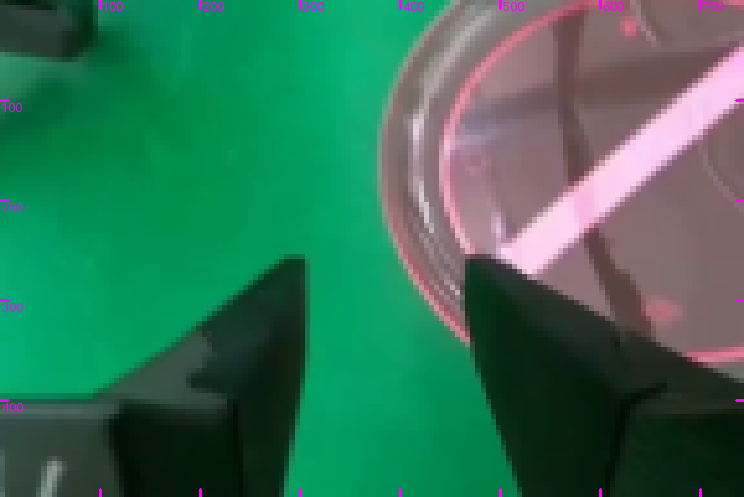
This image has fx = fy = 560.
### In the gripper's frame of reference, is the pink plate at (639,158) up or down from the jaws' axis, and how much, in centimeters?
up 1

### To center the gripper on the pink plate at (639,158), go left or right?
right

